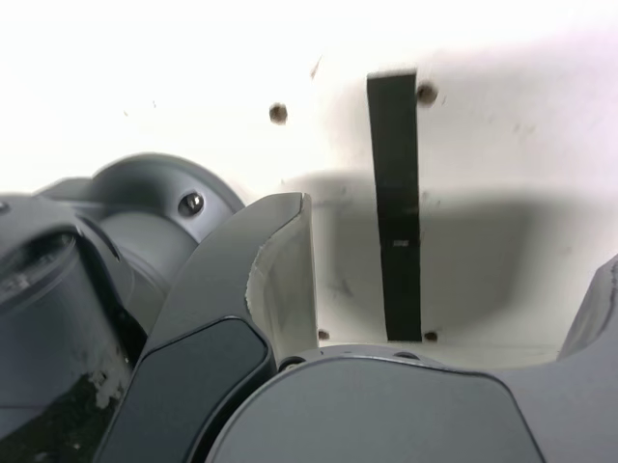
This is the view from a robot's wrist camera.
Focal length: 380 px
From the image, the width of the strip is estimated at 20 millimetres.
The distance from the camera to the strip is 183 millimetres.
